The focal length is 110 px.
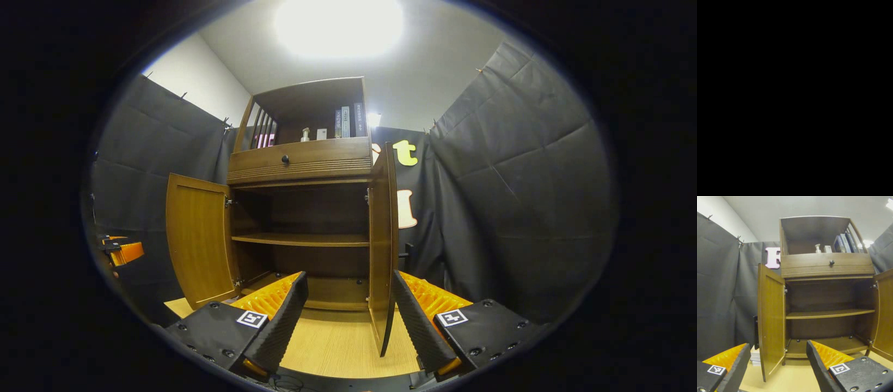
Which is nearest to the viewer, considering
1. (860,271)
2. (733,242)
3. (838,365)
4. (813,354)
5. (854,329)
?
(838,365)

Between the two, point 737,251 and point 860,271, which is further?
point 737,251

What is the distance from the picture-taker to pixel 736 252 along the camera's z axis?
761mm

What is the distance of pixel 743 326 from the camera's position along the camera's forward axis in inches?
27.97

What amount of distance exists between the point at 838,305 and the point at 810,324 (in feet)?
0.62

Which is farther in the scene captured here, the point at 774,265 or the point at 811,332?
the point at 774,265

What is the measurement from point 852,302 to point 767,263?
2.131ft

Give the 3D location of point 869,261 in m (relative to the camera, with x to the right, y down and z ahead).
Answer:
(0.326, -0.146, 0.377)

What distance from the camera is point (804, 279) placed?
377mm

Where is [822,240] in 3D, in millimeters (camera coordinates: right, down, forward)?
(180, -368, 604)

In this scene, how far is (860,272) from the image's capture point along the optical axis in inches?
14.60

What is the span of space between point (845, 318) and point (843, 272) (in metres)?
0.33

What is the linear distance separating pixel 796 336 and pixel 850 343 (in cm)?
28.3

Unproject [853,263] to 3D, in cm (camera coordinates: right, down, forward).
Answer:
(23.4, -13.2, 37.8)

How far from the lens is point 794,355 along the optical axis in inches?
15.12

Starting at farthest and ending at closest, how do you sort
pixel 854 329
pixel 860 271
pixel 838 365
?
pixel 854 329 > pixel 860 271 > pixel 838 365

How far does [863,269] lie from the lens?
0.37m

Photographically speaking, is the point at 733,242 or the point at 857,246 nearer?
the point at 857,246

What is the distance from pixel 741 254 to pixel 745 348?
2.792 ft

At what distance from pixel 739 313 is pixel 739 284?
0.25 metres

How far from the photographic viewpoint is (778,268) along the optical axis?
78.1 centimetres

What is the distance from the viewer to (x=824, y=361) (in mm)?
91

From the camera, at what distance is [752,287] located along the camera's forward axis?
29.05 inches
